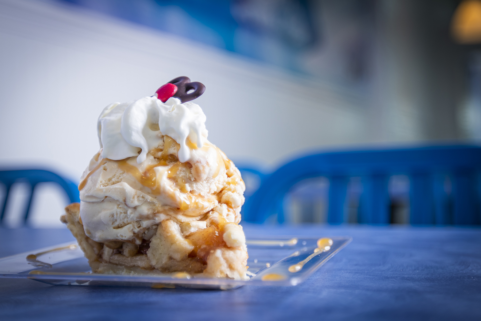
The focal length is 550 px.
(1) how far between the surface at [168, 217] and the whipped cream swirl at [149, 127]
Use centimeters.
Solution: 5.8 cm
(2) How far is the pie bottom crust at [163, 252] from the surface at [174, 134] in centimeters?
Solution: 7.0 cm
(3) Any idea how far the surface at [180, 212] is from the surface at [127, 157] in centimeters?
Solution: 4.7 cm
